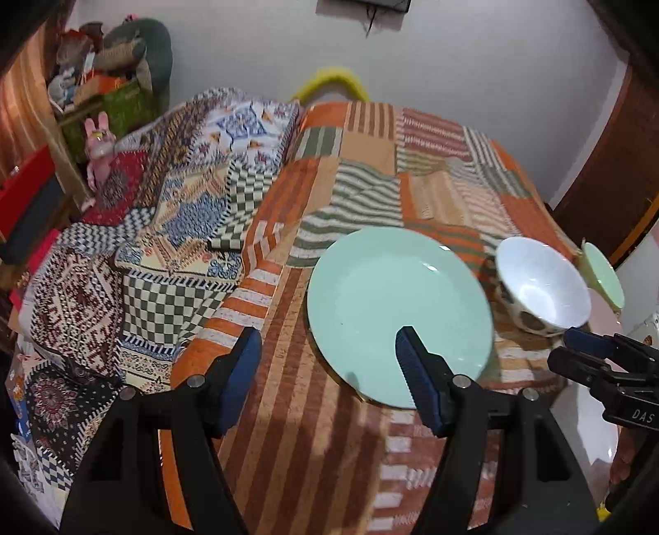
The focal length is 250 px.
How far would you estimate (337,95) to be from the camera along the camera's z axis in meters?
1.103

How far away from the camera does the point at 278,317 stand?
22.3 cm

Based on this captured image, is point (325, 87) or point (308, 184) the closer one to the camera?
point (308, 184)

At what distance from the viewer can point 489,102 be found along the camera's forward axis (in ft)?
3.451

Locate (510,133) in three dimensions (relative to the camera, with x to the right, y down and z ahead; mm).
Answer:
(1209, -892, 1199)

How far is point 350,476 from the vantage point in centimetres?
13.8

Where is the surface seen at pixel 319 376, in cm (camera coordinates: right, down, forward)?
(-0.9, 8.7, 18.7)

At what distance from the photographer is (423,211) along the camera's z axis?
0.334 m

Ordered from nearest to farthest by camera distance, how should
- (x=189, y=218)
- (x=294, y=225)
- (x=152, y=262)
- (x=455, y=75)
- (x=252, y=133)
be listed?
1. (x=294, y=225)
2. (x=152, y=262)
3. (x=189, y=218)
4. (x=252, y=133)
5. (x=455, y=75)

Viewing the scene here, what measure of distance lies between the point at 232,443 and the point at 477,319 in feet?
0.815

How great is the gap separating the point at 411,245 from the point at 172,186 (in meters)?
0.445

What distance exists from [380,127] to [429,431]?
1.920ft

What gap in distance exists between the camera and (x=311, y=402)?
6.84 inches

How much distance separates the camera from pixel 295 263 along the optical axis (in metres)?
0.262

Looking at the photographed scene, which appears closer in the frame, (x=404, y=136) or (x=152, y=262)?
(x=152, y=262)

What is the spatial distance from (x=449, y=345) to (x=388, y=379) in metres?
0.072

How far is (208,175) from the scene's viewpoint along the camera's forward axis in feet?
1.330
